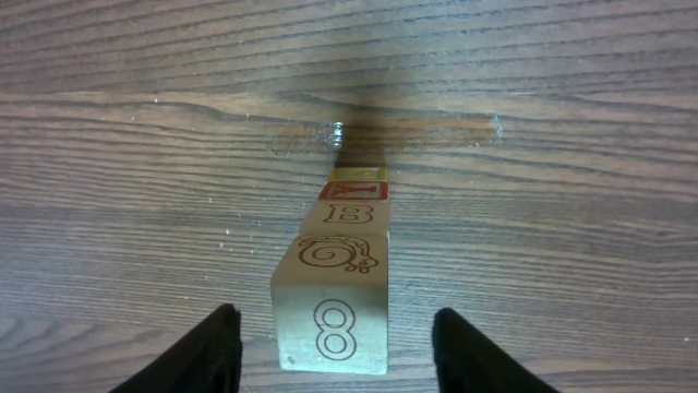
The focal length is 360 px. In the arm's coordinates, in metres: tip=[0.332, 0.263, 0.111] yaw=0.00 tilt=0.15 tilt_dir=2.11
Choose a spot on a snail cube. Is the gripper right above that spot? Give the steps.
Snail cube: at (331, 273)
Going straight down, the gripper lands at: (345, 325)
Error right in the picture ~ -0.003 m
Error up in the picture ~ 0.015 m
Picture right, in the arm's axes = (cos(yaw), sin(yaw)) = (cos(0.00), sin(0.00)) = (1.000, 0.000)
Picture up, in the arm's axes = (-sin(yaw), cos(yaw)) = (0.000, 1.000)
Move = error right * picture right + error up * picture up = -0.003 * (1.000, 0.000) + 0.015 * (0.000, 1.000) = (-0.003, 0.015) m
New position = tip + move = (0.332, 0.263) + (-0.003, 0.015) = (0.329, 0.278) m
Distance to move = sqrt((-0.003)**2 + 0.015**2) = 0.015 m
Lined up (within 0.02 m)? 0.015 < 0.02, so yes
